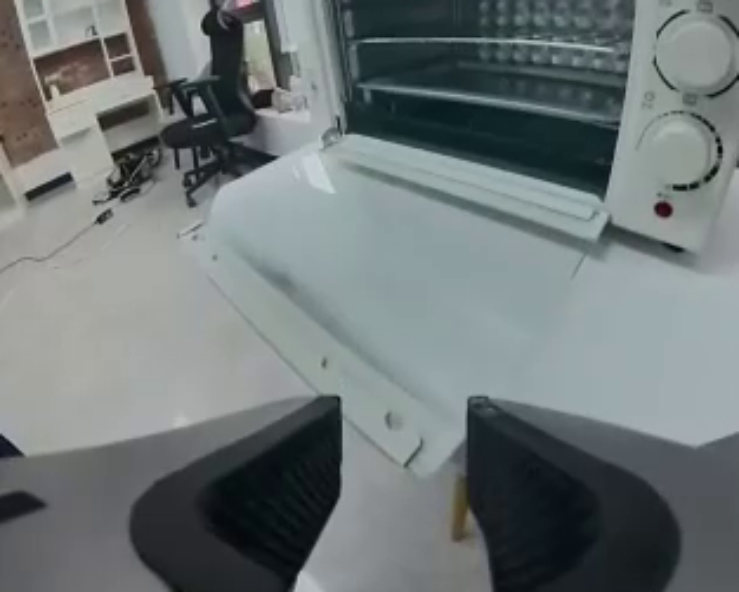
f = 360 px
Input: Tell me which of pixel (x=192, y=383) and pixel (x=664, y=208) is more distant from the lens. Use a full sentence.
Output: Of pixel (x=192, y=383) and pixel (x=664, y=208), the one sitting further away is pixel (x=192, y=383).
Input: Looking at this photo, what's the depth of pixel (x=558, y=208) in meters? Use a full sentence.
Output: The distance from the camera to pixel (x=558, y=208) is 0.25 metres.
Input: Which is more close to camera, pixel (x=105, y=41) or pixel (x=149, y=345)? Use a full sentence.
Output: The nearer to the camera, of pixel (x=105, y=41) and pixel (x=149, y=345), is pixel (x=149, y=345).
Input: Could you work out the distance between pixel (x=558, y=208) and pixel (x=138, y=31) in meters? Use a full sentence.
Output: Measured in 3D, the distance from pixel (x=558, y=208) to pixel (x=138, y=31) is 4.30 metres.
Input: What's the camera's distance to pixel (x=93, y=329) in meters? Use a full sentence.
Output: Looking through the camera, pixel (x=93, y=329) is about 1.38 metres away.
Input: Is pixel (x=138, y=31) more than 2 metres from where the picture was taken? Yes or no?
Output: yes
